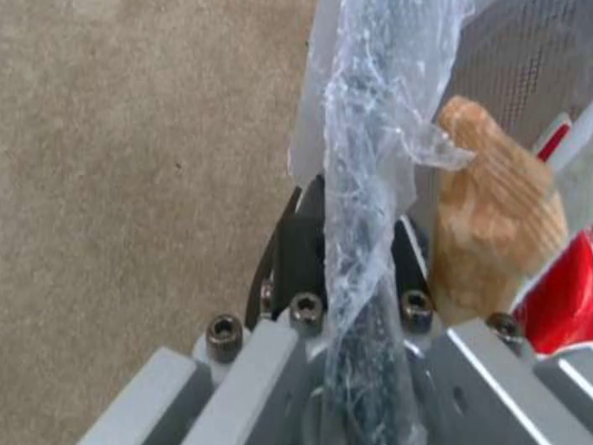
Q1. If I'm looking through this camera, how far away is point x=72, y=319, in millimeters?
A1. 359 mm.

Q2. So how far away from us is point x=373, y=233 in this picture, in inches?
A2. 4.0 in.

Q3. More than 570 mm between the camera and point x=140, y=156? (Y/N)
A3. N.

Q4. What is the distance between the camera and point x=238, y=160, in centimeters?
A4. 45.8 cm.

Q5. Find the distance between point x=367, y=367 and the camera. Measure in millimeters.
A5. 94 mm.

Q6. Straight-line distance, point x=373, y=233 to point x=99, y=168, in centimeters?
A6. 38.5 cm.

